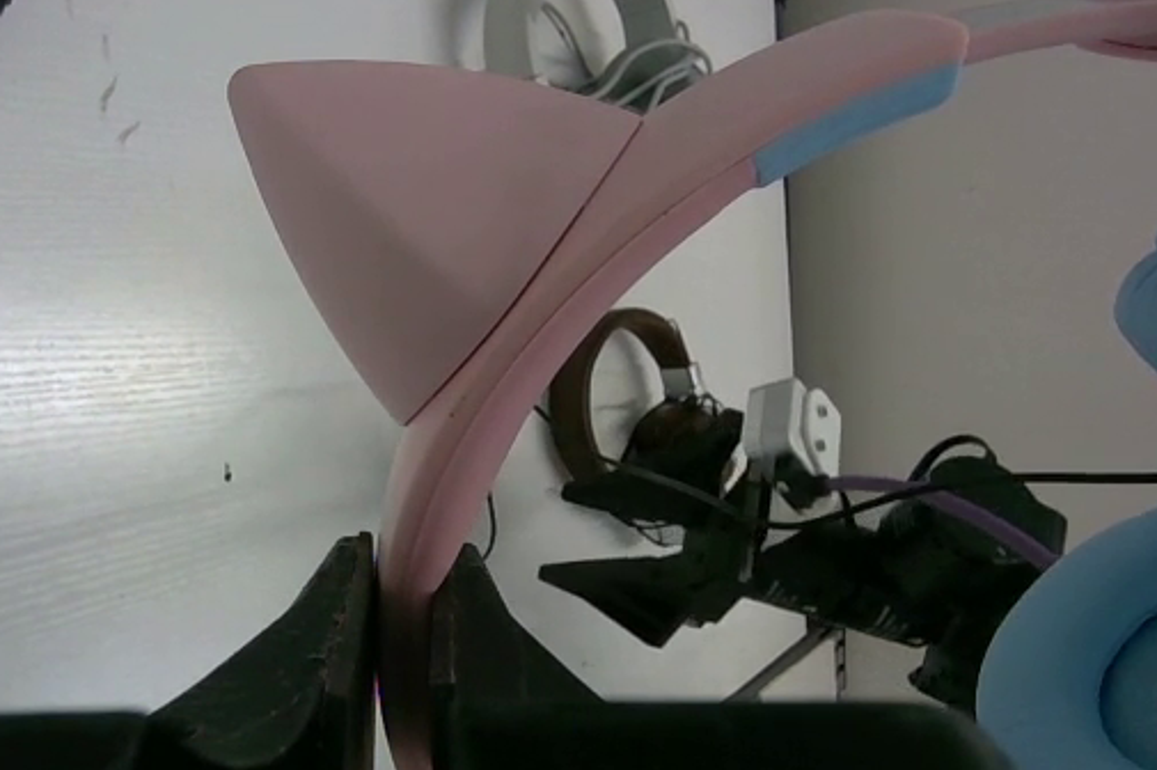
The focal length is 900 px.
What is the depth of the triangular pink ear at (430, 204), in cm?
11.4
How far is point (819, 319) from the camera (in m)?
1.059
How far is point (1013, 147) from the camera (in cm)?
91.4
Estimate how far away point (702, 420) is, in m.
0.673
